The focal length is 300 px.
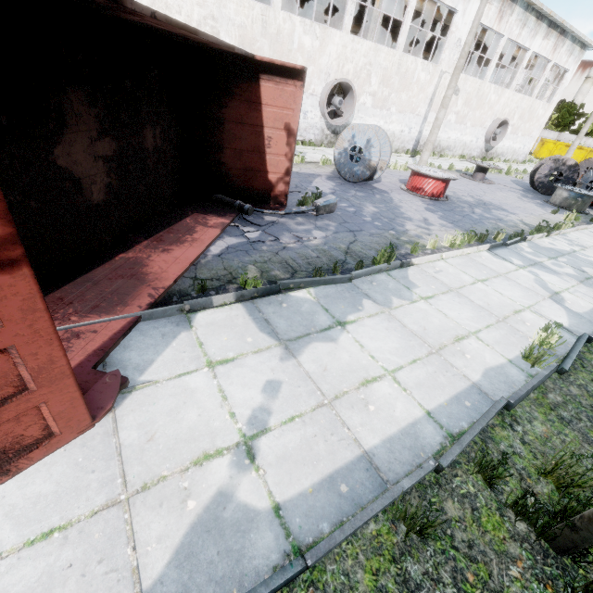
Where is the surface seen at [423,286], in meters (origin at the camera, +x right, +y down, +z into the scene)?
(2.53, -0.19, 5.89)

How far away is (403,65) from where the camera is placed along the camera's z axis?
1786cm

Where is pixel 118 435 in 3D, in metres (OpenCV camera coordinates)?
(-1.60, 1.25, 2.67)

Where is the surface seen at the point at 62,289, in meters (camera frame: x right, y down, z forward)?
(-3.08, -0.09, 3.90)

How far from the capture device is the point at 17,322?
5.75 ft

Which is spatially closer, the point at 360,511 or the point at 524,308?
the point at 360,511

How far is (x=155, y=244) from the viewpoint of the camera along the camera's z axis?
5.25m

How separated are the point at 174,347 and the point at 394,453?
2.68m

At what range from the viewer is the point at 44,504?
219cm

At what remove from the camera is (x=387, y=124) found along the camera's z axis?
64.7 feet

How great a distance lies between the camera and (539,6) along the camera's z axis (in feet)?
66.6

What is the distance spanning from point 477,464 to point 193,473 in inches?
102

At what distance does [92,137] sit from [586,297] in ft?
32.8

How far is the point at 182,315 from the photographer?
3.99 metres

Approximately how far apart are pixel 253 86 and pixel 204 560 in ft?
25.0

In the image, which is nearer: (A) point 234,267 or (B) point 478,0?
(A) point 234,267

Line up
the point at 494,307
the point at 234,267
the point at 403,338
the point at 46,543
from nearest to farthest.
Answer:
the point at 46,543
the point at 403,338
the point at 234,267
the point at 494,307

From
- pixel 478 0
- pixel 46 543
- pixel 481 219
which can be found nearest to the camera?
pixel 46 543

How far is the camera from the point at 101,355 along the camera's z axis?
10.4ft

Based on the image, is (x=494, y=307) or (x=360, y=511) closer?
(x=360, y=511)

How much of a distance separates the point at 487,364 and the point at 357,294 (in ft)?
7.23

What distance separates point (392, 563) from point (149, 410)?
8.01 ft

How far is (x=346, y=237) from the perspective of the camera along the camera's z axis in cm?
729
